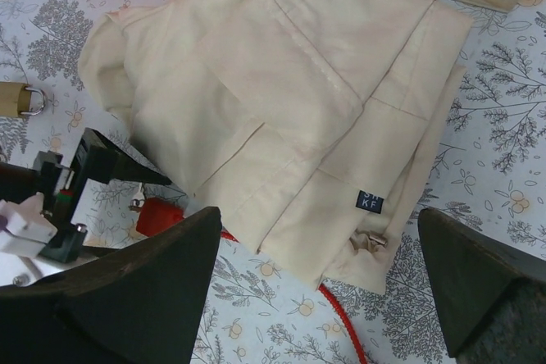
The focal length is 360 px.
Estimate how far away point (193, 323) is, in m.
0.119
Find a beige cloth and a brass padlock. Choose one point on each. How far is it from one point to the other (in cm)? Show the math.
Beige cloth: pixel (275, 87), depth ≈ 24.8 cm
Brass padlock: pixel (12, 93), depth ≈ 36.4 cm
Gap in the image plane ≈ 29.0 cm
Depth gap = 36.4 - 24.8 = 11.6 cm
Distance = √(gap in the image plane² + depth gap²) = √(29.0² + 11.6²) = 31.2 cm
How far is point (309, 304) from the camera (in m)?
0.303
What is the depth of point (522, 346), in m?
0.073
